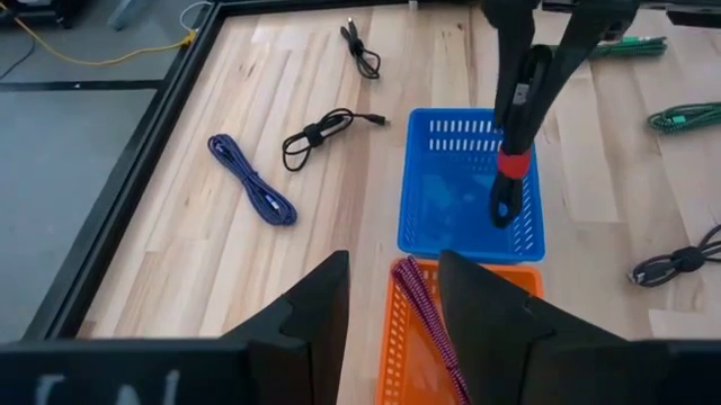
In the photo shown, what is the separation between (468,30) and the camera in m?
0.495

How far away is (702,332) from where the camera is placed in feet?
0.936

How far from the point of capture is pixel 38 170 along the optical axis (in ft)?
5.805

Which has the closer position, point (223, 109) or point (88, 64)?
point (223, 109)

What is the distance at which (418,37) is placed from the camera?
1.652 ft

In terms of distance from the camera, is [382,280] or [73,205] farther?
[73,205]

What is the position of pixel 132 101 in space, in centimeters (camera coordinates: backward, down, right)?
(-192.0, -55.5, -122.7)

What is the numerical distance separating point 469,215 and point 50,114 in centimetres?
248.4

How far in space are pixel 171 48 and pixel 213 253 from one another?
2.184 meters

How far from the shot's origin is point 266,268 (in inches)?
14.56

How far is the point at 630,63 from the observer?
426mm

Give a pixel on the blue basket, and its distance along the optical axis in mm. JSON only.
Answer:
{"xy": [451, 208], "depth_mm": 369}

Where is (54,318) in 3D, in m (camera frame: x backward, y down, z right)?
(-0.360, 0.113, -0.308)

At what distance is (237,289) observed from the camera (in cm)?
36.3

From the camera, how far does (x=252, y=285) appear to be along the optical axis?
0.363m

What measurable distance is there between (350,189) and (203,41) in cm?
36.4

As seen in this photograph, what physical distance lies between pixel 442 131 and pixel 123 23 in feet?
8.988

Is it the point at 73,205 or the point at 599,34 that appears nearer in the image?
the point at 599,34
